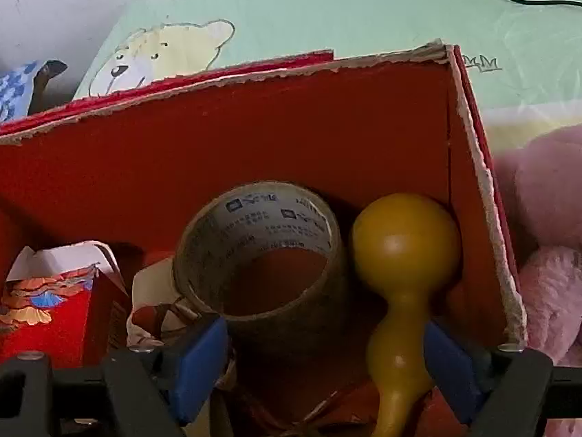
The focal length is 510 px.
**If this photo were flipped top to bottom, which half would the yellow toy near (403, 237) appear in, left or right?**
right

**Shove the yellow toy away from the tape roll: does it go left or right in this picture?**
right

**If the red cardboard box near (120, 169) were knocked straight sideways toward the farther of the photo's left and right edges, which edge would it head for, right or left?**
right

